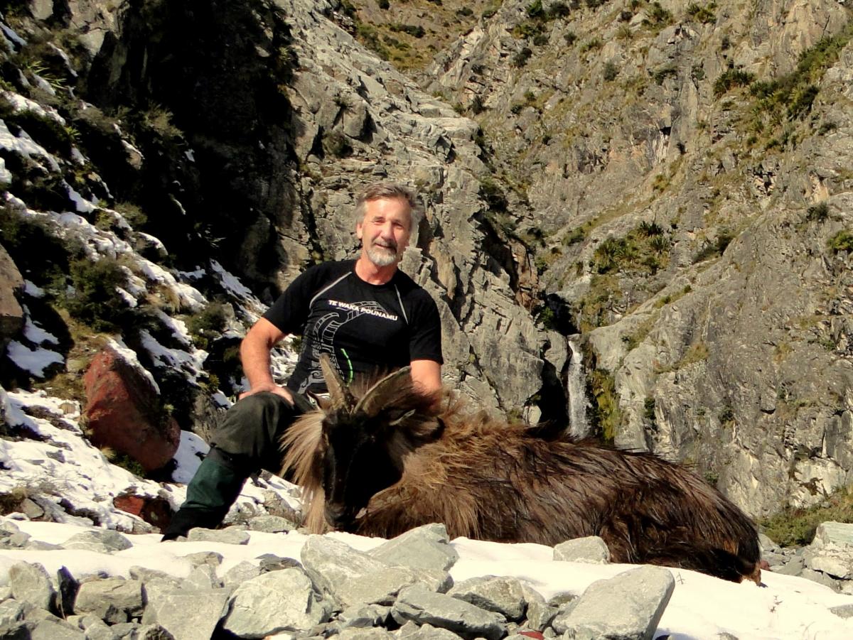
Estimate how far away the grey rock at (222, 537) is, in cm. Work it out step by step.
Edge pixels: (188, 532), (250, 537)
Physical span ~ 28.2 cm
Apparent span = sqrt((250 - 188)**2 + (537 - 532)**2) = 62 px
Focal length ~ 760 px
Distance = focal length * physical span / apparent span = 760 * 28.2 / 62 = 345.7 cm
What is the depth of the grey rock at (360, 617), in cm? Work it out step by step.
Edge pixels: (337, 616), (389, 614)
Physical span ~ 15.7 cm
Apparent span = sqrt((389 - 337)**2 + (616 - 614)**2) = 52 px
Distance = focal length * physical span / apparent span = 760 * 15.7 / 52 = 229.5 cm
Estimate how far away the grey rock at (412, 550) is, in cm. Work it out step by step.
Edge pixels: (367, 551), (458, 555)
Physical span ~ 34.2 cm
Apparent span = sqrt((458 - 367)**2 + (555 - 551)**2) = 91 px
Distance = focal length * physical span / apparent span = 760 * 34.2 / 91 = 285.6 cm
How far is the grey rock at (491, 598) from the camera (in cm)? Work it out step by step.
Edge pixels: (455, 584), (524, 614)
Physical span ~ 24.0 cm
Apparent span = sqrt((524 - 455)**2 + (614 - 584)**2) = 75 px
Distance = focal length * physical span / apparent span = 760 * 24.0 / 75 = 243.2 cm
